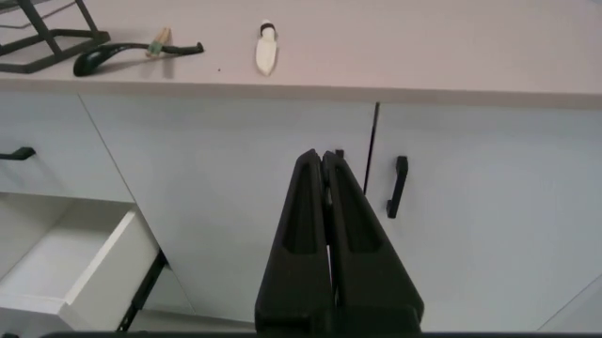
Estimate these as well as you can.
Prompt: please estimate depth for the spot at pixel (506, 165)
No need to be exact.
Response: Roughly 401 mm from the viewpoint.

Prompt: Need to know how much deeper the spot at pixel (510, 33) is than the spot at pixel (543, 161). No need to be exact.
Response: 85 mm, approximately.

Prompt: Which one is closer up, the spot at pixel (404, 168) or the spot at pixel (219, 238)?
Response: The spot at pixel (404, 168) is the nearer one.

Prompt: Find the distance between the spot at pixel (81, 160) and the camera. No need to be exact.
Response: Roughly 486 mm from the viewpoint.

Prompt: Estimate how far from the lens the spot at pixel (551, 28) is. No need to be exact.
Response: Estimated at 498 mm.

Prompt: Give me the direct distance from the spot at pixel (81, 160) to the spot at pixel (510, 33). No need to be exact.
Response: Close to 715 mm.

Prompt: The spot at pixel (543, 161) is how far from the spot at pixel (219, 238)? No need to be exact.
Response: Close to 524 mm.

